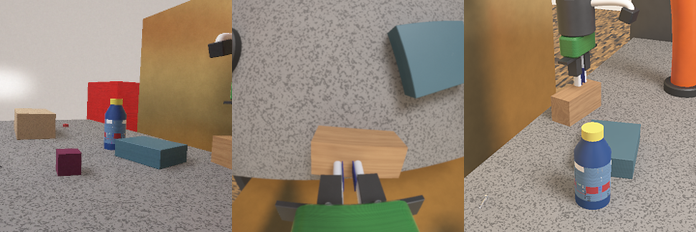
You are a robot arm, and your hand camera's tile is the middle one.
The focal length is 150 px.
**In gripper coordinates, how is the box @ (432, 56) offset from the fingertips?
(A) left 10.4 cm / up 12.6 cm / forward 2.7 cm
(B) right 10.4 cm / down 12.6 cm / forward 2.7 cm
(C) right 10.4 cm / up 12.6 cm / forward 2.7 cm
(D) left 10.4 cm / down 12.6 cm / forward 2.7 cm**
(C)

